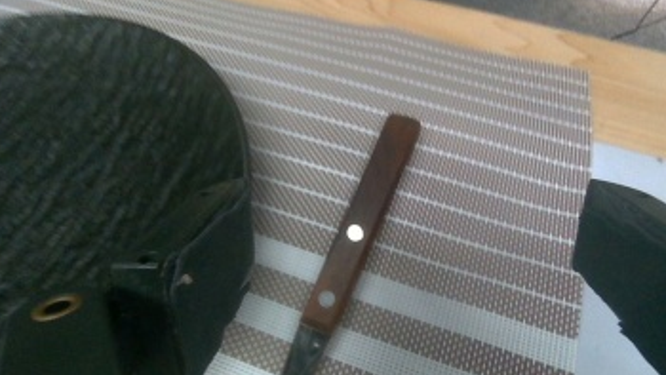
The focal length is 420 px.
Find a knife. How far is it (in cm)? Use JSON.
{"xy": [362, 219], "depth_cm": 16.4}
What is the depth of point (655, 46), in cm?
112.1
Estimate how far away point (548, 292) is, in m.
0.158
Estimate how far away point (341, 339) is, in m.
0.149
